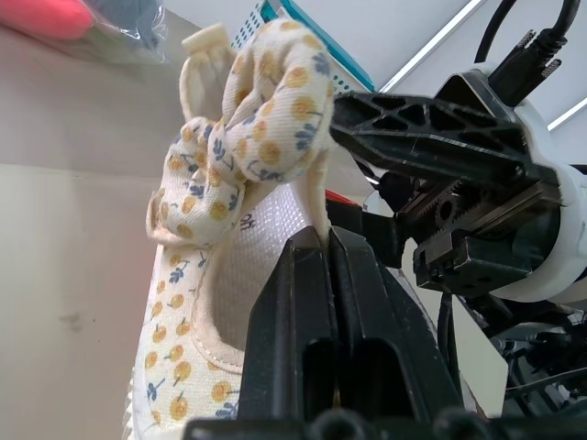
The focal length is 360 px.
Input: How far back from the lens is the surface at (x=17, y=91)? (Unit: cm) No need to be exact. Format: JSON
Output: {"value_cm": 24}
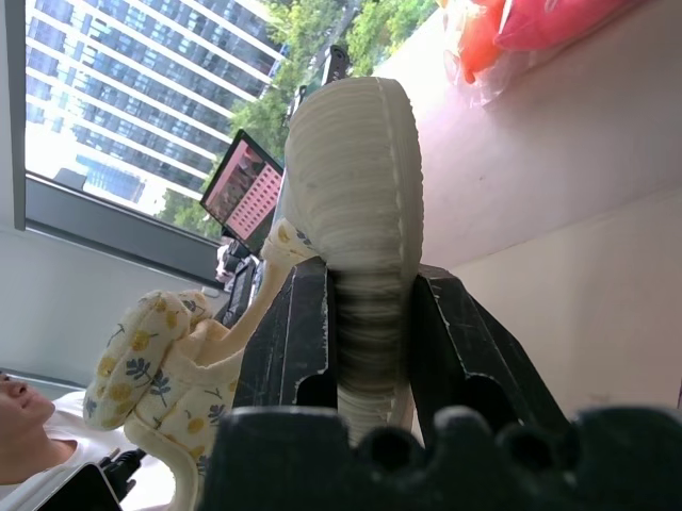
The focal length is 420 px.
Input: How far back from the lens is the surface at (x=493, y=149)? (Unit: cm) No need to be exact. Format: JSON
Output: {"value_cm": 33}
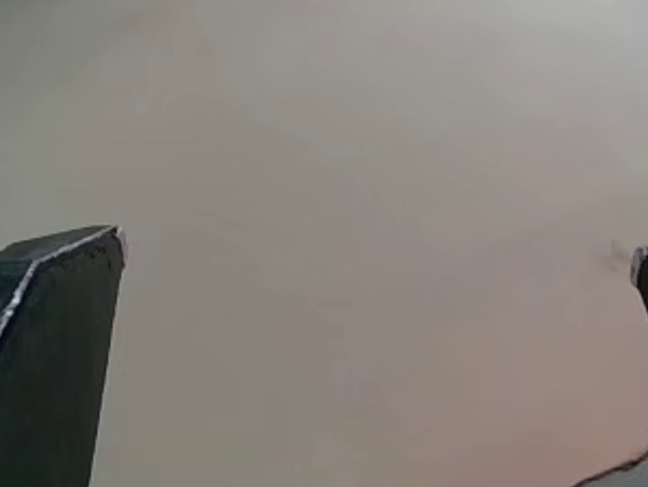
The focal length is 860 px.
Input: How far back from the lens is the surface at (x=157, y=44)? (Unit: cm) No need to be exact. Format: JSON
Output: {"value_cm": 28}
